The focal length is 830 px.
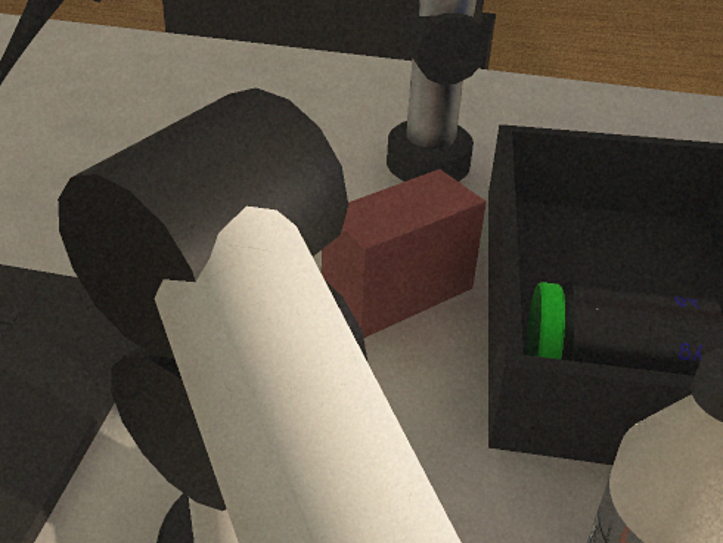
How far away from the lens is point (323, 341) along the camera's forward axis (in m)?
0.265

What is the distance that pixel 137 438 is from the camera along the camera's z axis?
0.371 meters

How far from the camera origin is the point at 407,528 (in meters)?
0.228

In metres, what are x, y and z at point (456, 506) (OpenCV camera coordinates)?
(0.057, 0.142, 0.516)

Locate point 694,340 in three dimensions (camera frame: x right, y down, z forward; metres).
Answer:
(0.208, 0.042, 0.540)

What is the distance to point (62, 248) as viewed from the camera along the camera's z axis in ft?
2.277

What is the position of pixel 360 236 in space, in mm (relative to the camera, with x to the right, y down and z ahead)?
(-1, -24, 581)

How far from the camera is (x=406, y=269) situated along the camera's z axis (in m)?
0.610

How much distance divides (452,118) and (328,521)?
586mm

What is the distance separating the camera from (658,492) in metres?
0.354

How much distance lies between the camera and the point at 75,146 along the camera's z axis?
82.5cm

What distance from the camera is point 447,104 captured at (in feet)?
2.469

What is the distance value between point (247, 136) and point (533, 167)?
0.483m

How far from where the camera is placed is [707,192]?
2.442 ft
